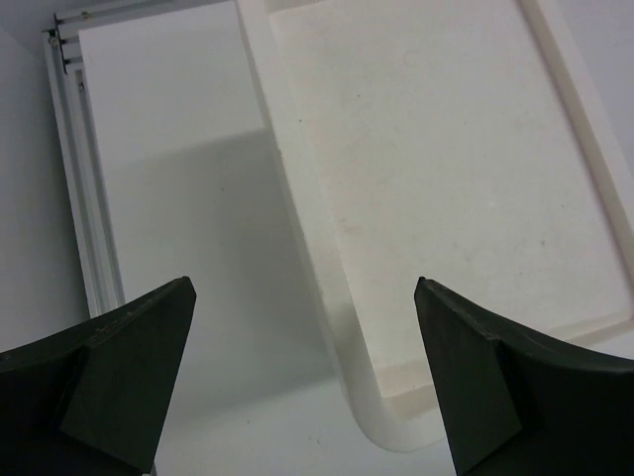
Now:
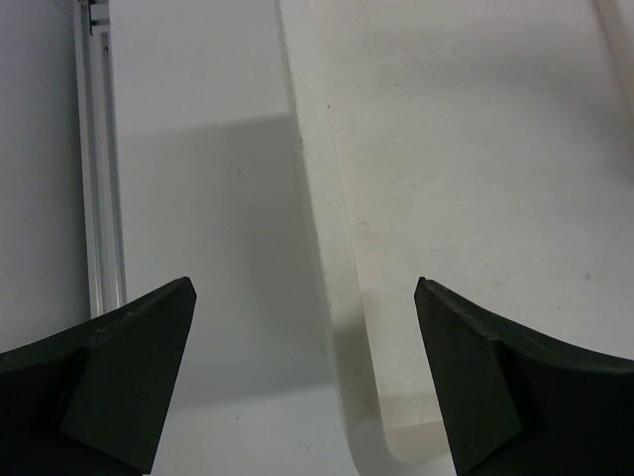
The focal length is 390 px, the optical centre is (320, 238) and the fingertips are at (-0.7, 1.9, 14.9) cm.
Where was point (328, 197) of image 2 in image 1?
[309, 199]
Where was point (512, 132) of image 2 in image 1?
[463, 127]
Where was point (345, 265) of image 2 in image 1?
[330, 257]
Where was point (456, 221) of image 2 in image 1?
[423, 209]
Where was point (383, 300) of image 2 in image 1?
[369, 285]
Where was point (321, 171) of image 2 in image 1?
[300, 177]
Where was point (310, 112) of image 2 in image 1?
[284, 125]
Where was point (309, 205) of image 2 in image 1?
[293, 208]
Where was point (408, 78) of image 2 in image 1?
[367, 89]
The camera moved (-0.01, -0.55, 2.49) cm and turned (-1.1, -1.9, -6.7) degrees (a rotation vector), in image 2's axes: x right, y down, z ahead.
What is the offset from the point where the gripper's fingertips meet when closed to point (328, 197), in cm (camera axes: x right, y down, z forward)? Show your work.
Match in image 1: (309, 199)
Lens distortion: small
With the camera's turn undone = (309, 199) rotated by (1.1, 1.9, 6.7) degrees = (327, 191)
Shift in y = 191 − 197 = -6 px, too small to triangulate
Estimated depth ≈ 16.4 cm
Right of the camera = (x − centre x) × depth / focal length = (328 − 320) × 16.4 / 390 = 0.3 cm
Down from the camera = (y − centre y) × depth / focal length = (197 − 238) × 16.4 / 390 = -1.7 cm
From the fingertips = (right, down, depth) − fingertips = (0.3, -1.7, 16.4) − (-0.7, 1.9, 14.9) = (1.0, -3.6, 1.5) cm
Is that point where the fingertips would close? no
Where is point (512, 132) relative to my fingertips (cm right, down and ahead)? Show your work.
Match in image 1: (463, 127)
Lens distortion: small
With the camera's turn undone = (463, 127) rotated by (1.1, 1.9, 6.7) degrees = (491, 136)
Shift in x = 491 − 512 = -21 px
Pixels from centre = 491 − 320 = 171 px
Depth = (focal length × move right − pixels from centre × move ahead) / shift = (390 × (-0.01) − 171 × 2.49) / (-21) = (-3.9 − 425.79) / (-21) = -429.69 / (-21) = 20.5 cm
Right of the camera = (x − centre x) × depth / focal length = (512 − 320) × 20.5 / 390 = 10.1 cm
Down from the camera = (y − centre y) × depth / focal length = (132 − 238) × 20.5 / 390 = -5.6 cm
From the fingertips = (right, down, depth) − fingertips = (10.1, -5.6, 20.5) − (-0.7, 1.9, 14.9) = (10.8, -7.5, 5.6) cm
Is that point where the fingertips would close? no
